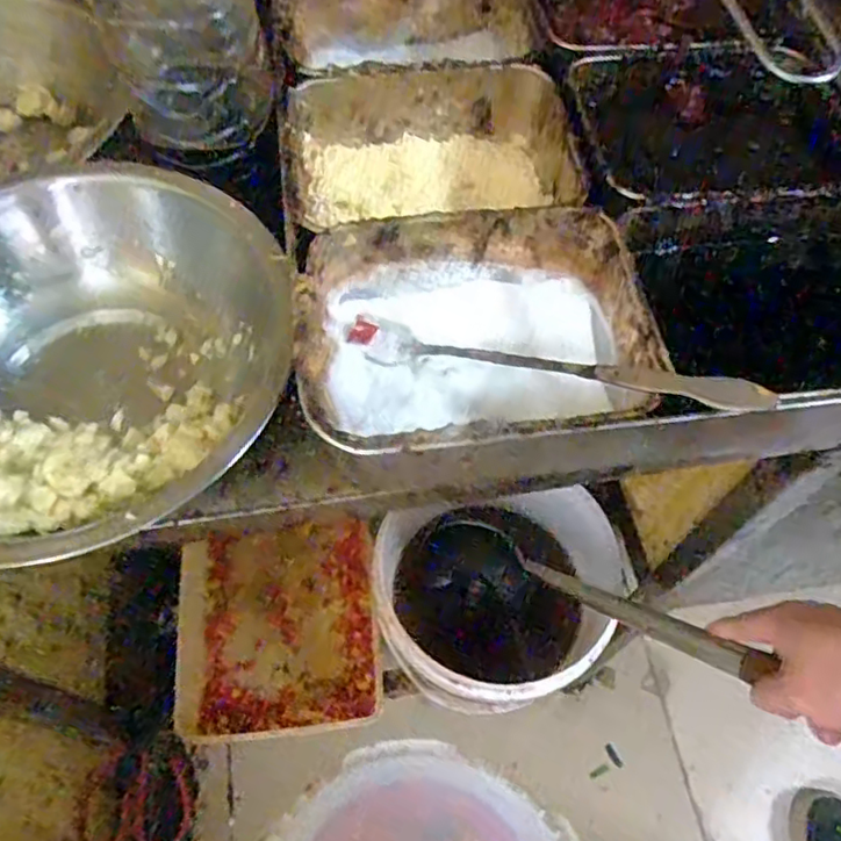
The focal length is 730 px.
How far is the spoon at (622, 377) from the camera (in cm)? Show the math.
Edge pixels: (372, 337), (777, 406)
True size across the view ~ 17.1 cm
Size in pixels = sqrt((777 - 372)**2 + (406 - 337)**2) = 411 px
Distance from the camera = focal length * true size / size in pixels = 730 * 17.1 / 411 = 30.4 cm
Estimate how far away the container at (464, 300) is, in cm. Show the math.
Edge pixels: (296, 367), (657, 324)
True size across the view ~ 15.7 cm
Size in pixels = sqrt((657 - 296)**2 + (367 - 324)**2) = 364 px
Distance from the camera = focal length * true size / size in pixels = 730 * 15.7 / 364 = 31.5 cm
